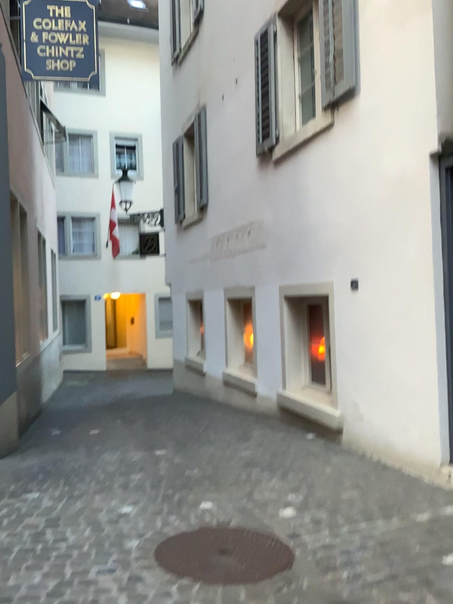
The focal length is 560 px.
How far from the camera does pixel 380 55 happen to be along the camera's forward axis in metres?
4.15

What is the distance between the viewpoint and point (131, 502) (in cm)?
359

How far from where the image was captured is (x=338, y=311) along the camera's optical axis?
4933 mm

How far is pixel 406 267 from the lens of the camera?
395 centimetres

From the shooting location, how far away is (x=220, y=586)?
8.17 feet

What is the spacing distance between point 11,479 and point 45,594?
71.3 inches

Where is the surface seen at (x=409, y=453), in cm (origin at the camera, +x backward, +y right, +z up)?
(-397, 128, -106)

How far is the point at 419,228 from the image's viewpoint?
12.4ft

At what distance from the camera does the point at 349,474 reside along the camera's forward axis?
13.4 ft

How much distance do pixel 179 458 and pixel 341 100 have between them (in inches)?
131

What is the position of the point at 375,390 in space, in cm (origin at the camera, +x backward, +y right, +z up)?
(-438, 116, -69)

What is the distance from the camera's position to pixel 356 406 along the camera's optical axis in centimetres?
467

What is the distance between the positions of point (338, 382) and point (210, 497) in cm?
175

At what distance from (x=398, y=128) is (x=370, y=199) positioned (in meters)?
0.59

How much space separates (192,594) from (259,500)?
132 cm

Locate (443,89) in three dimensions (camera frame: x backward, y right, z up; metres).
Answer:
(-3.70, 1.44, 1.41)

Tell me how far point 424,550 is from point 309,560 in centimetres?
58

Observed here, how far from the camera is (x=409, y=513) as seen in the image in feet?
10.7
